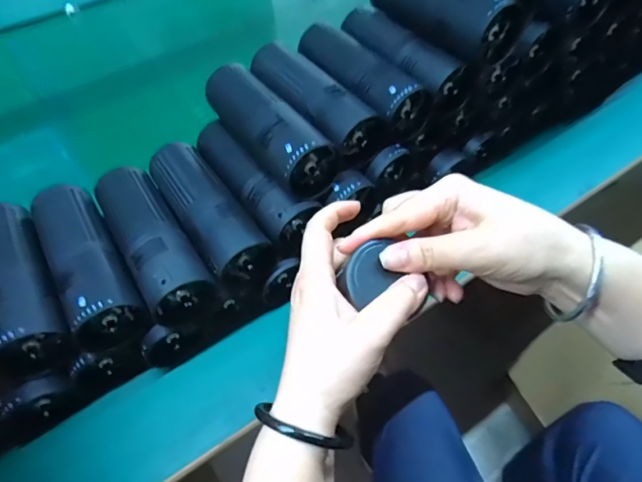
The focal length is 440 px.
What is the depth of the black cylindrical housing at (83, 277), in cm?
38.2
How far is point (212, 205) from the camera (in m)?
0.39
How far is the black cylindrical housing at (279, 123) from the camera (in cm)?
40.4
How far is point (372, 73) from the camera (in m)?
0.42
